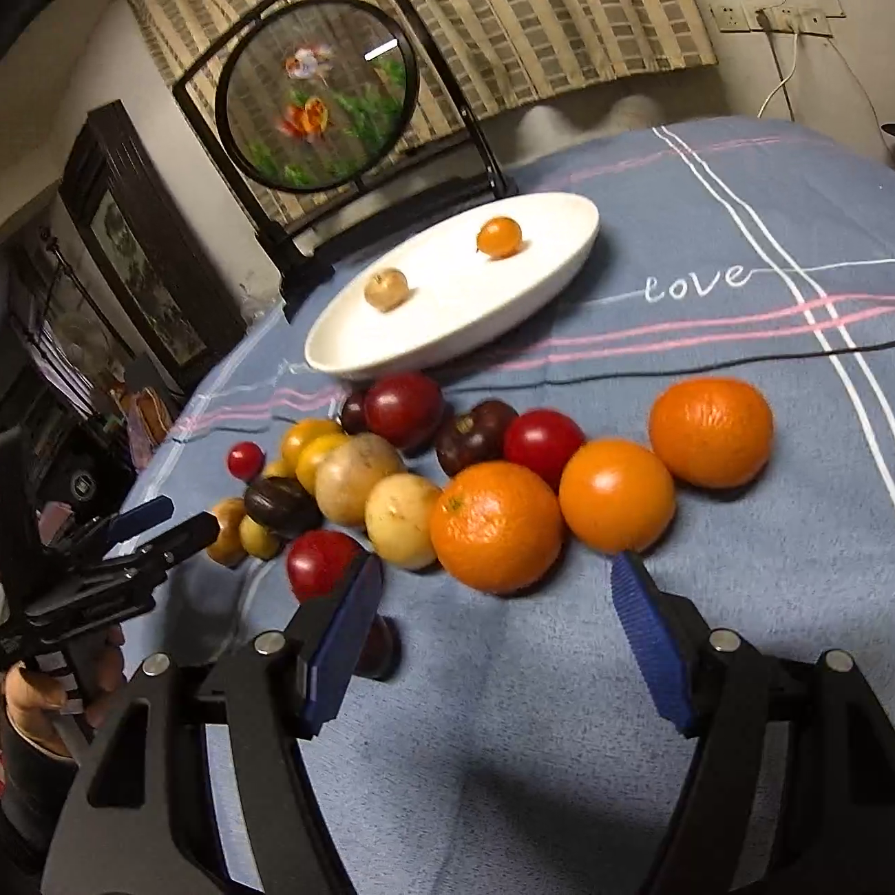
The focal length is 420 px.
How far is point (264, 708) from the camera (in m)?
0.052
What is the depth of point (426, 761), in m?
0.112
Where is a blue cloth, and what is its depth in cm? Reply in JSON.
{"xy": [517, 759], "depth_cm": 10.3}
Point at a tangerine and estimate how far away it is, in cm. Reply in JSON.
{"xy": [712, 427], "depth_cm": 11.9}
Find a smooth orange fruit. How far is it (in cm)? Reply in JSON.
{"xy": [616, 495], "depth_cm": 12.2}
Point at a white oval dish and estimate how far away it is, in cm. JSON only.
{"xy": [467, 299], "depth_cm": 30.8}
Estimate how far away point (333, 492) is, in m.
0.178
